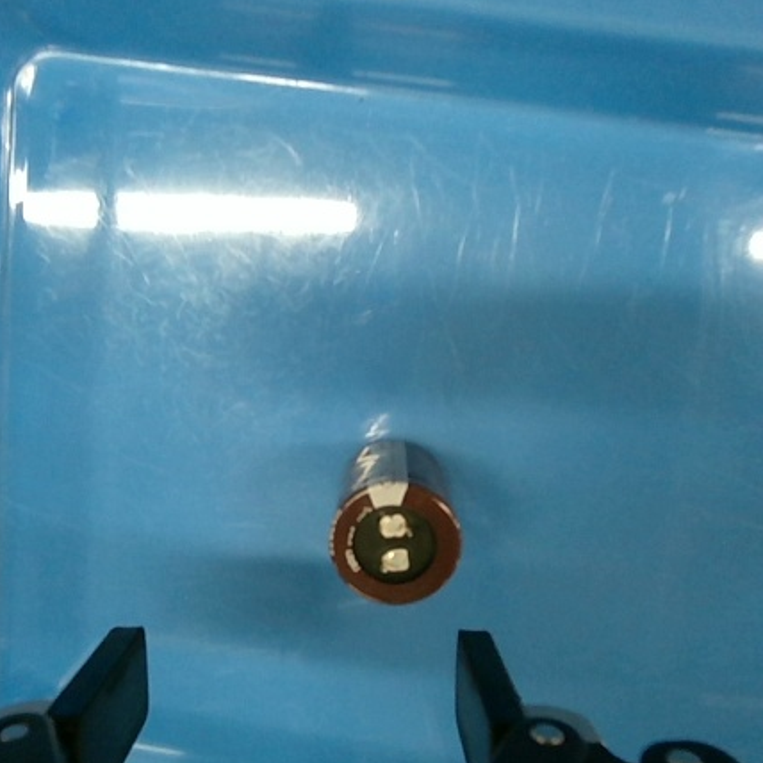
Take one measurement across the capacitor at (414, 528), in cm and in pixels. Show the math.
Real span ≈ 2.9 cm
Endpoints: (340, 505), (460, 542)
Apparent span = √((460 − 340)² + (542 − 505)²) = 126 px
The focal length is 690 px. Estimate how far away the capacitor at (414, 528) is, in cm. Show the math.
Distance from the camera = focal length × real span / apparent span = 690 × 2.9 / 126 = 15.9 cm
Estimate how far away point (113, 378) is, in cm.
19.9
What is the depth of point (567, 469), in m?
0.195
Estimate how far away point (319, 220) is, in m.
0.185
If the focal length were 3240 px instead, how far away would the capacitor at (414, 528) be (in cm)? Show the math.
Distance from the camera = focal length × real span / apparent span = 3240 × 2.9 / 126 = 74.6 cm
